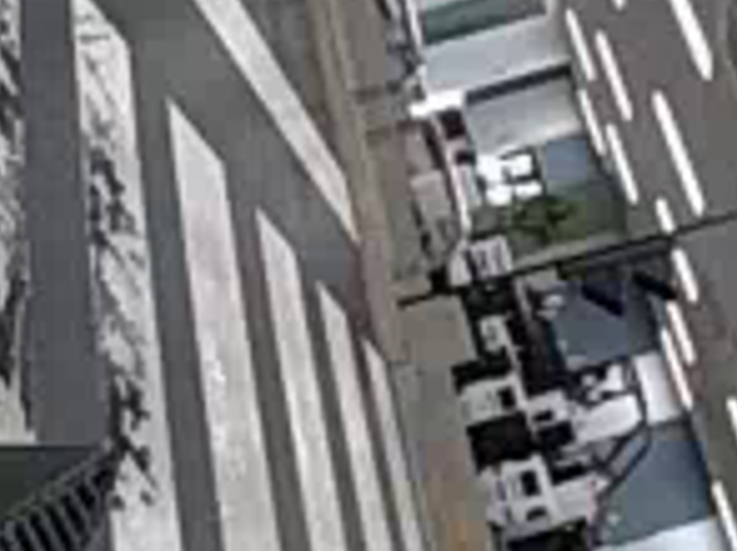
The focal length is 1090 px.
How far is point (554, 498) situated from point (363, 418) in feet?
14.29

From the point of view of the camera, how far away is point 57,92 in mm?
3062

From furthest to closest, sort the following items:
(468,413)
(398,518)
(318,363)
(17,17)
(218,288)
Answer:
(468,413) > (398,518) > (318,363) > (218,288) > (17,17)

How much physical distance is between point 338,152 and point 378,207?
1.582ft

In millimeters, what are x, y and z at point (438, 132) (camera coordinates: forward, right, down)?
(8283, 548, -1100)

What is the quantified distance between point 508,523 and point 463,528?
2110 mm

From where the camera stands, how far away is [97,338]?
2902mm

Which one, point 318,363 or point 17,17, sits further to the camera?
point 318,363

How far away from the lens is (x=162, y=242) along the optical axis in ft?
11.71

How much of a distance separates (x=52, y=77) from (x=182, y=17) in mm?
1608

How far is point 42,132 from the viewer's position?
9.496 ft

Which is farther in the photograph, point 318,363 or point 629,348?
point 629,348

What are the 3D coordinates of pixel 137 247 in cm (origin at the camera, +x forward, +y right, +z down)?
(335.3, -67.3, -9.1)

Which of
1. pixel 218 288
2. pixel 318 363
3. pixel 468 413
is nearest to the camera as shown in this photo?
pixel 218 288

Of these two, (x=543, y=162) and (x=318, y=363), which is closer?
(x=318, y=363)

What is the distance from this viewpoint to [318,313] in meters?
5.58

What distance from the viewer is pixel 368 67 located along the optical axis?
8.19 m

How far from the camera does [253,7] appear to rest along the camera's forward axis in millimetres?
6118

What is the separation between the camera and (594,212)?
27.371 feet

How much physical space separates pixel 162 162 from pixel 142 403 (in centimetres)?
100.9

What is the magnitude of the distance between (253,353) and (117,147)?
1128 mm

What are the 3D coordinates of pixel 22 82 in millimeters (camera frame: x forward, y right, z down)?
(2856, -871, -499)

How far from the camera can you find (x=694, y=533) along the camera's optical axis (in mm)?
10711
